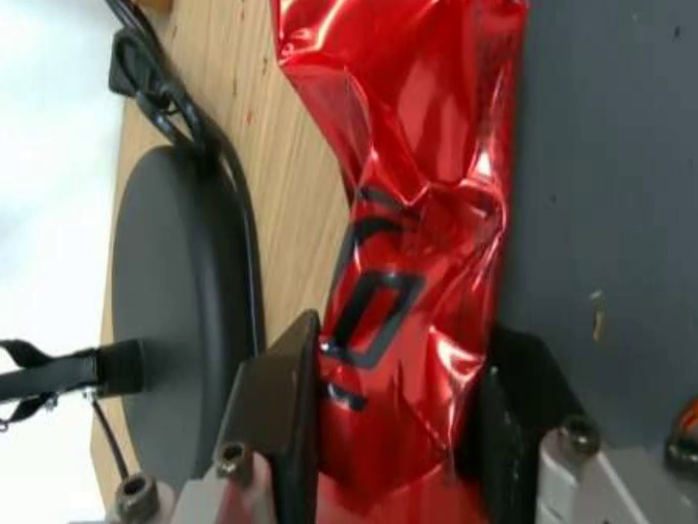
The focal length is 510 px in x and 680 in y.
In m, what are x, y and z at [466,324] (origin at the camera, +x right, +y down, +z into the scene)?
(0.023, 0.010, 0.101)

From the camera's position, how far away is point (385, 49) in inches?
3.98

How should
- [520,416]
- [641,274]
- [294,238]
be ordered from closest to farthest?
[520,416] < [641,274] < [294,238]

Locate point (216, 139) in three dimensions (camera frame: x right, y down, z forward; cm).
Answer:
(-7.1, -4.8, 27.5)

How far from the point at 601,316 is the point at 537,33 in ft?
0.188

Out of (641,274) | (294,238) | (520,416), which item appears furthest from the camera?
(294,238)

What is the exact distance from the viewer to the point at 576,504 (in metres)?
0.078

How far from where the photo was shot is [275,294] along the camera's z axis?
0.814 feet

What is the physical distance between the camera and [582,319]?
0.128 meters

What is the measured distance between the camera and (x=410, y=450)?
10.4 centimetres

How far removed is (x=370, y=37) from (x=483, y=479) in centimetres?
7.0

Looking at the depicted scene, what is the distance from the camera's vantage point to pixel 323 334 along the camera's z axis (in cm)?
11.1

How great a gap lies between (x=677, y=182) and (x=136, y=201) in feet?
0.945

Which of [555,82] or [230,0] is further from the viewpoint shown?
[230,0]

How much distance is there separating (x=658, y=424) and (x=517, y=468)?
5.1cm

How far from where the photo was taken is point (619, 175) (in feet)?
0.398

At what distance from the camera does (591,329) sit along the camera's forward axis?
127 millimetres

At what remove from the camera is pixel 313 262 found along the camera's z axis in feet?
0.730

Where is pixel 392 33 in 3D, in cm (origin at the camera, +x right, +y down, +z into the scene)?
(0.8, -3.3, 10.1)

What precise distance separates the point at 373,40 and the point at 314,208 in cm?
12.2

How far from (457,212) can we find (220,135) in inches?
8.08

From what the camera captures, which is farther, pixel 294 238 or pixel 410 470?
pixel 294 238

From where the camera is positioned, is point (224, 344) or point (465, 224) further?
point (224, 344)
